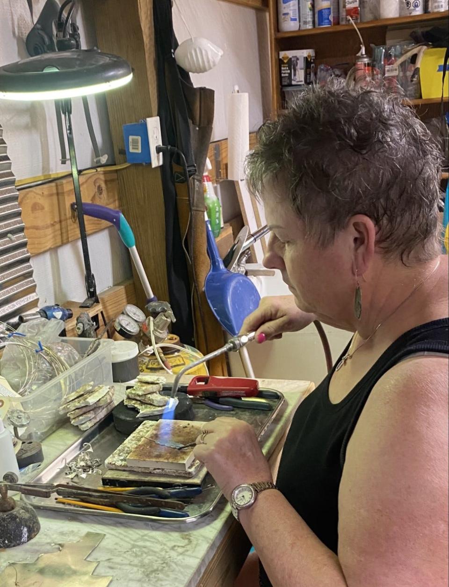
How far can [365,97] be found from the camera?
77cm

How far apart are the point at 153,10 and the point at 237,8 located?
3.52 ft

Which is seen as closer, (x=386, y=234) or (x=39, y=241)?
(x=386, y=234)

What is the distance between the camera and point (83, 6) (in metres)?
1.57

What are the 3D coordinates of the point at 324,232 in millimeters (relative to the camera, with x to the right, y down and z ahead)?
(123, -76, 725)

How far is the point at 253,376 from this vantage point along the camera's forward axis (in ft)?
6.08

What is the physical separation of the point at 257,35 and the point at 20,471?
248 centimetres

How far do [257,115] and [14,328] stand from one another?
195 cm

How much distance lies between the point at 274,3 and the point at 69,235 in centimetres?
184

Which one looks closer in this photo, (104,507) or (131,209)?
(104,507)

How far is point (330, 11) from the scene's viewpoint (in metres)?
2.66

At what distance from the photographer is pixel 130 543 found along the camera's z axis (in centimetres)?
81

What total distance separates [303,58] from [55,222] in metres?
1.83

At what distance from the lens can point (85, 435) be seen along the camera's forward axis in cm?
109

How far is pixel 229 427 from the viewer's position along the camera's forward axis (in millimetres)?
893

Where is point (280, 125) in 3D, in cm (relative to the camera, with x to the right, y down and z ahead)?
(7, -22, 79)

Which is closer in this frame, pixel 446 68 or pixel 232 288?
pixel 232 288

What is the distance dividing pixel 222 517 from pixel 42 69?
0.86 meters

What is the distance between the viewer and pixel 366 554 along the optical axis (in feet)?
1.90

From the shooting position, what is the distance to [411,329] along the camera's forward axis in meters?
0.66

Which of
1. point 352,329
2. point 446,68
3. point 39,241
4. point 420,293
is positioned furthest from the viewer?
point 446,68

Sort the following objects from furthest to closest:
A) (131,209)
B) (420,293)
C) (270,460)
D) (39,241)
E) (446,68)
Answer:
(446,68)
(131,209)
(39,241)
(270,460)
(420,293)

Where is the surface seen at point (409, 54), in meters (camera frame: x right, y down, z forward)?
(0.81, -1.05, 2.57)
